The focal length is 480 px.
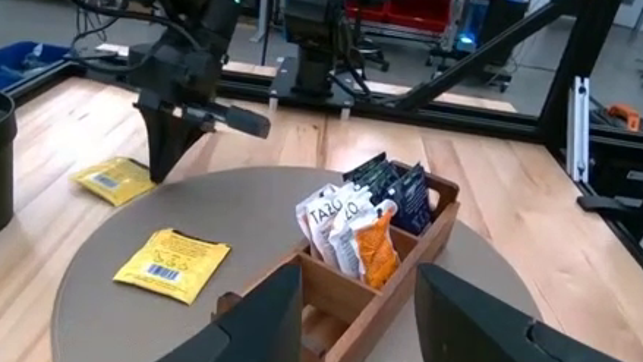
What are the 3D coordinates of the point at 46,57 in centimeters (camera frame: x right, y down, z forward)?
(-161.1, -71.8, 277.7)

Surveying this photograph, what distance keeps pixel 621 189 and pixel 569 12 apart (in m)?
0.290

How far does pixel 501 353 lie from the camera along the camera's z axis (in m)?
0.066

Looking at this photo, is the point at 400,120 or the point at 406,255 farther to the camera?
the point at 400,120

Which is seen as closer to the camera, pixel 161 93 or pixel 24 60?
pixel 161 93

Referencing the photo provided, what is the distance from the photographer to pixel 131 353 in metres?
0.302

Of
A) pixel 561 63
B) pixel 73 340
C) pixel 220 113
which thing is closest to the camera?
pixel 73 340

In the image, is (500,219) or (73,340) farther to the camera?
(500,219)

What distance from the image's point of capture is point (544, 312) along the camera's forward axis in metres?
0.391

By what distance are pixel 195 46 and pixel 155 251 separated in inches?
7.40

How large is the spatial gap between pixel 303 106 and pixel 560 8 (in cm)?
36.9

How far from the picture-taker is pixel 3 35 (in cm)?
298.9

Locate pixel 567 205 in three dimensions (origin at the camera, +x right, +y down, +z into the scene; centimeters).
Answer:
(29.3, 3.0, 56.4)

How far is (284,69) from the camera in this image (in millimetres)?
768

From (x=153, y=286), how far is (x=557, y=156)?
0.591m

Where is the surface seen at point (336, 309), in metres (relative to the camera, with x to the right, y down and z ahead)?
(0.010, 0.092, 0.334)

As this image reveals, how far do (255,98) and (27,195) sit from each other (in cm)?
35.8

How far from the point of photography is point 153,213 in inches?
17.33

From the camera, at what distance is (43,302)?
1.086 ft

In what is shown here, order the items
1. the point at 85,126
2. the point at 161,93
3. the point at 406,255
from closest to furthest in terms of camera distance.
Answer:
the point at 406,255, the point at 161,93, the point at 85,126

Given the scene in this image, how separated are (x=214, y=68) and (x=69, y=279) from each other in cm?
22.6

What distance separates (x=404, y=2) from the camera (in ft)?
13.217

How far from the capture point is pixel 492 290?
0.404m
